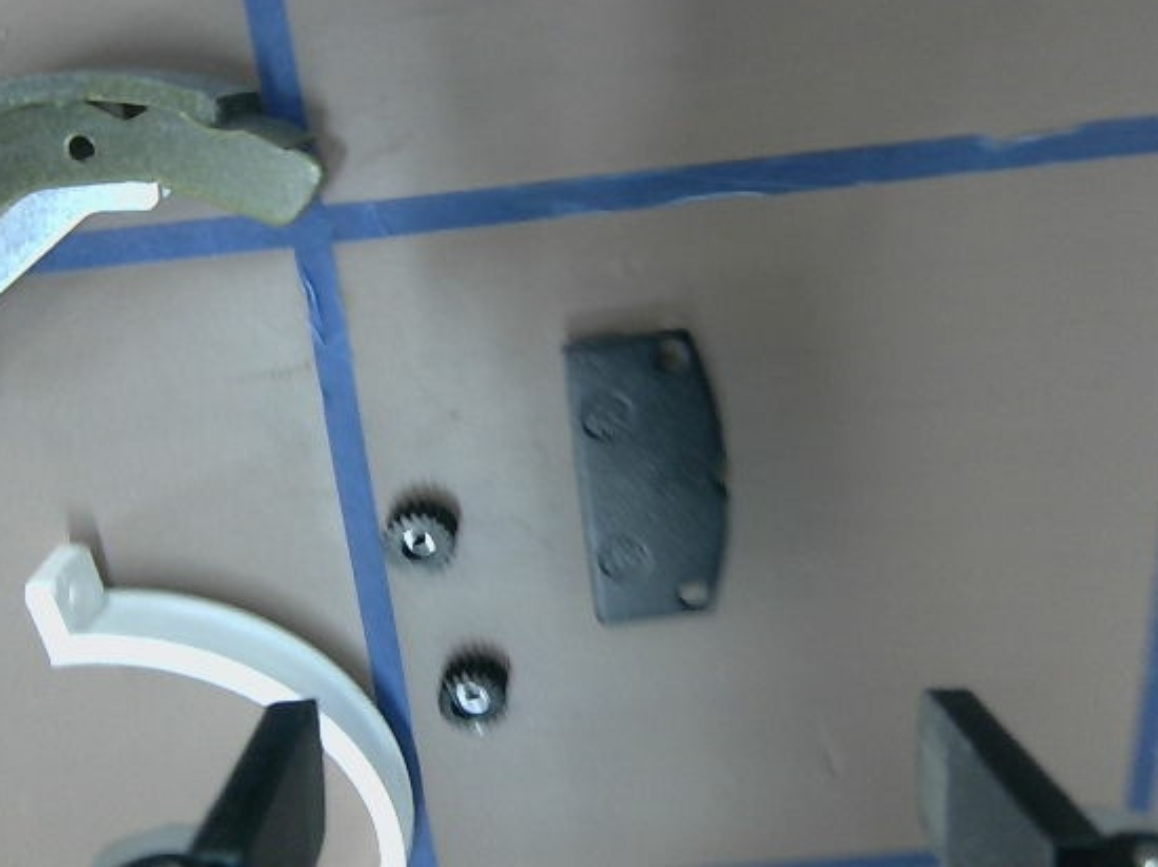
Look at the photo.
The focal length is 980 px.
Input: How wide does the hand have to open to take the small black toothed bearing gear at pixel <420, 529>? I need it in inches.
Output: 0.8 in
